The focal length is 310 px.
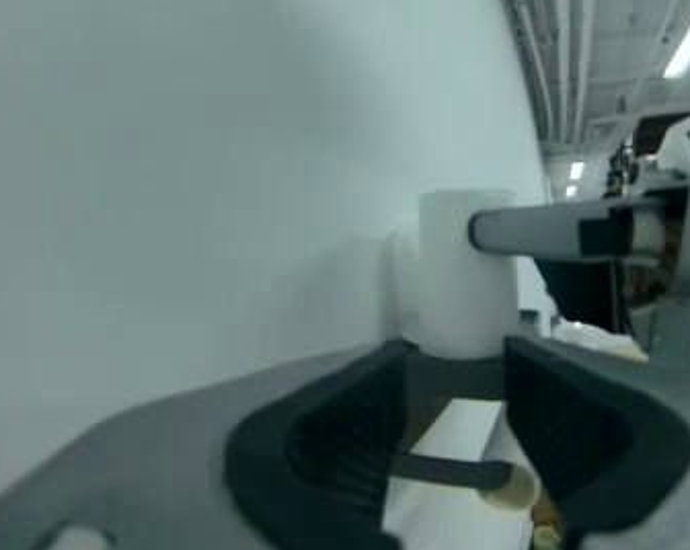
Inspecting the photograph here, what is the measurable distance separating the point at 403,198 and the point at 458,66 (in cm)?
28.2

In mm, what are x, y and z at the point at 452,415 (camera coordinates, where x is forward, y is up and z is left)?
(315, -153, -104)

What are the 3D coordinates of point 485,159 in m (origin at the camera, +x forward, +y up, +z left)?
(0.448, 0.188, -0.228)

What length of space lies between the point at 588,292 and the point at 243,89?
241mm

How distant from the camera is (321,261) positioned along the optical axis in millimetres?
157

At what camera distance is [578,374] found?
61 mm

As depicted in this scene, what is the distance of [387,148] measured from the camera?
7.97 inches

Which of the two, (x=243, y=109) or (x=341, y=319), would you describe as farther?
(x=341, y=319)

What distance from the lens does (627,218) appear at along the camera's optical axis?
0.109 m

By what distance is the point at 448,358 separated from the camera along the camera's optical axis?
168 millimetres

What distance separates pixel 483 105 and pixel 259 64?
49.0 cm

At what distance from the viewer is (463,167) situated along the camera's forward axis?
13.71 inches

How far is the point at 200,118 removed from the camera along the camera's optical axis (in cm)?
10.1

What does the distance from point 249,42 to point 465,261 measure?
0.148 m

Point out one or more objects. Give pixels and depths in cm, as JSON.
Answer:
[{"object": "roll", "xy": [456, 265], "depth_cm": 16.0}]

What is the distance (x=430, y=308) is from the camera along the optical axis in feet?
0.569

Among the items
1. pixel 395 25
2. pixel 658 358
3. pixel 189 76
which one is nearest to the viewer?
pixel 189 76

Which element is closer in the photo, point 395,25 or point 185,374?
point 185,374
